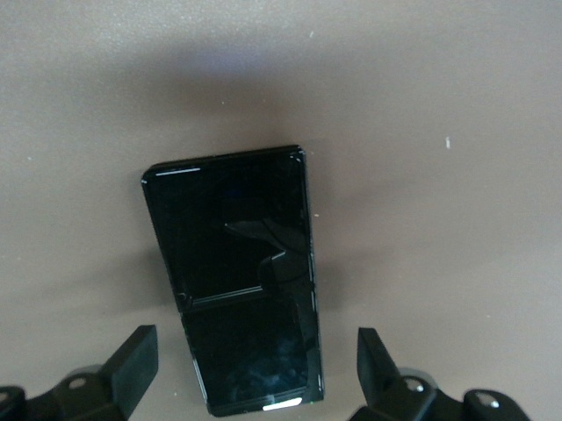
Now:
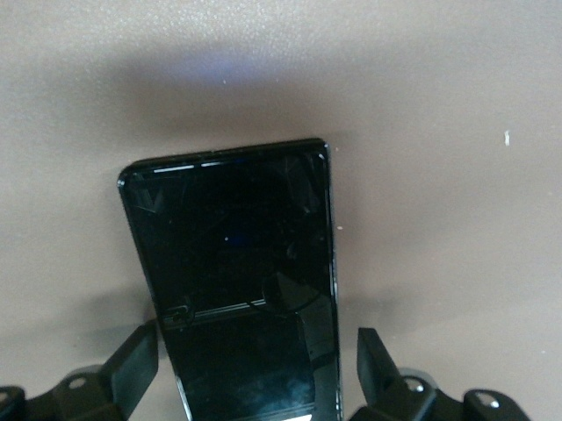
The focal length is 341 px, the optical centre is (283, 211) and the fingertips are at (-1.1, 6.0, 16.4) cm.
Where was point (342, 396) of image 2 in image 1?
[322, 369]
